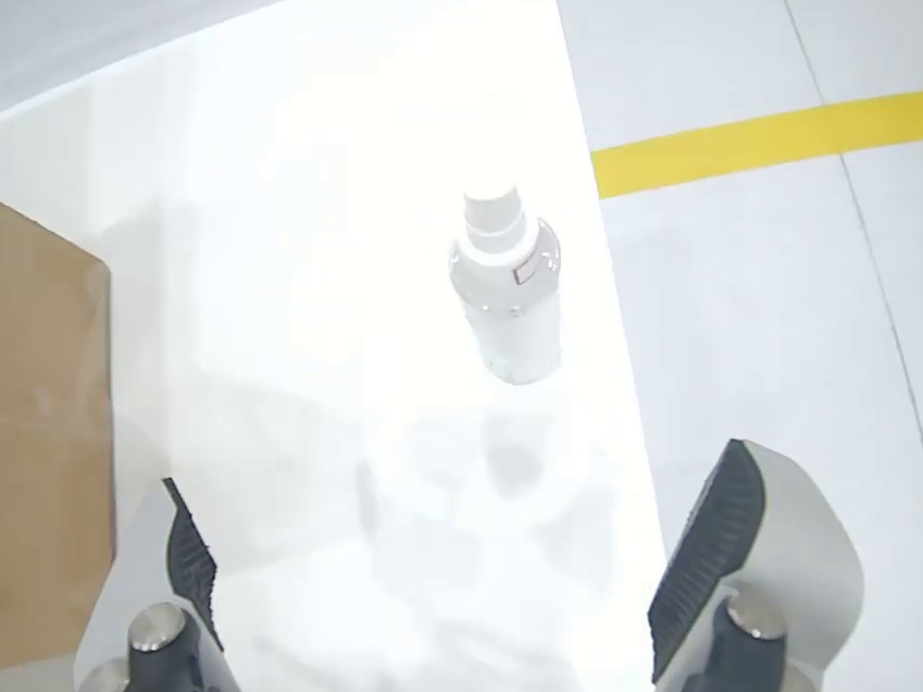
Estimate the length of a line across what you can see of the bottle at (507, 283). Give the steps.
Actual span ≈ 3.7 cm
Edge pixels: (452, 284), (559, 283)
Apparent span = √((559 − 452)² + (284 − 283)²) = 107 px
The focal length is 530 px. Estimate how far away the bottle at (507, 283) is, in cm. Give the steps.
Distance = focal length × actual span ÷ apparent span = 530 × 3.7 ÷ 107 = 18.3 cm
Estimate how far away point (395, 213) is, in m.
0.295
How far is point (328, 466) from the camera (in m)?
0.282
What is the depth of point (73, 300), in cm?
29.6
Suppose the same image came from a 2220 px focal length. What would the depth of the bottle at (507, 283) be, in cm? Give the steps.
Distance = focal length × actual span ÷ apparent span = 2220 × 3.7 ÷ 107 = 76.8 cm
